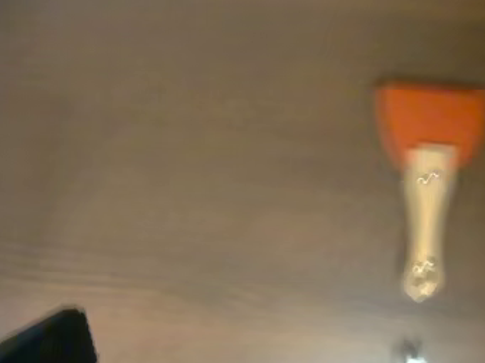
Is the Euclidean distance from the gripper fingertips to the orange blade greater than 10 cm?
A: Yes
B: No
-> A: Yes
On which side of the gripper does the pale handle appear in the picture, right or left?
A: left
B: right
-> B: right
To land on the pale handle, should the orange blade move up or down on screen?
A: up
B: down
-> B: down
